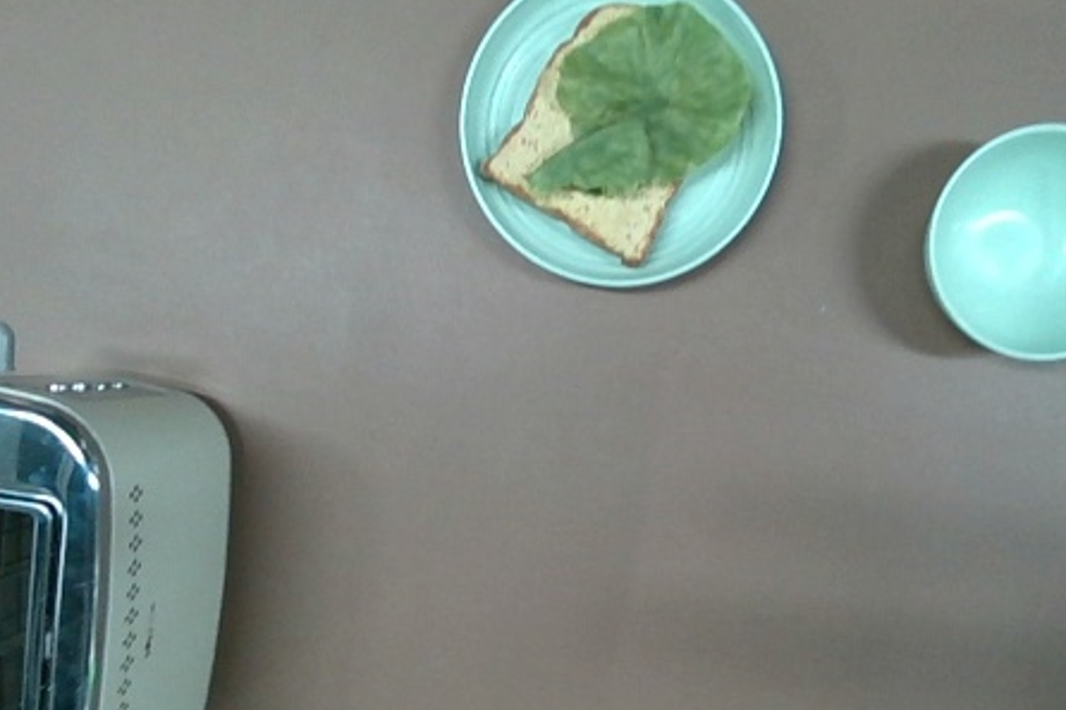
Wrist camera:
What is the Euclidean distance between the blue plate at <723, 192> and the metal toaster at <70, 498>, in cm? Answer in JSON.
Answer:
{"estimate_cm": 41.5}
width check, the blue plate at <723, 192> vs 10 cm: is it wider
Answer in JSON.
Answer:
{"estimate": true}
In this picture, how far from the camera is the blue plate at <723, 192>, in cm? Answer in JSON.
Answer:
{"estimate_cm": 58.5}
